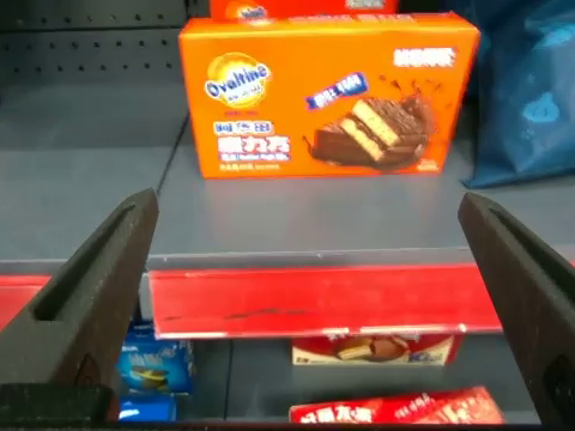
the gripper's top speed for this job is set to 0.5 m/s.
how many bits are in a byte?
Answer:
eight bits
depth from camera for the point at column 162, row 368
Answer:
About 540 mm
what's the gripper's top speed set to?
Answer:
the top speed is set to 0.5 m/s.
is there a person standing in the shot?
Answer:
no, there's no person in view.
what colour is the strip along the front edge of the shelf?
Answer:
the strip along the shelf edge is red.
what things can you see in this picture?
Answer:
snack boxes, snack packets, shelves, gripper fingers
